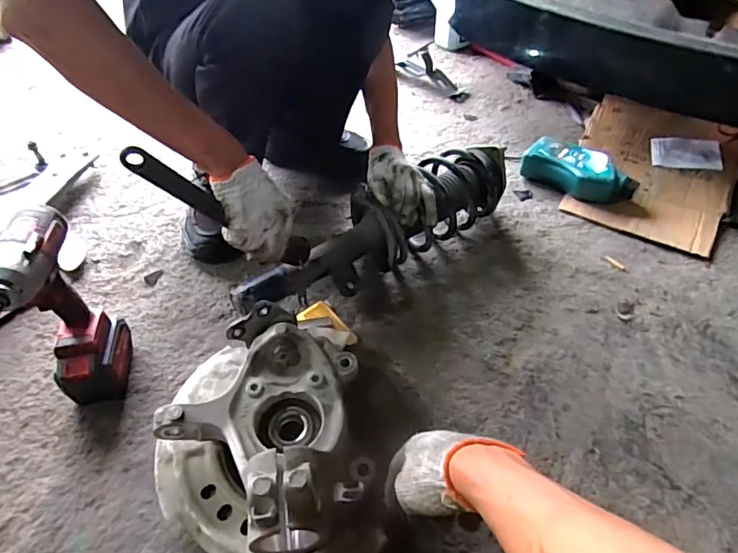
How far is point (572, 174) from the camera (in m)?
1.028
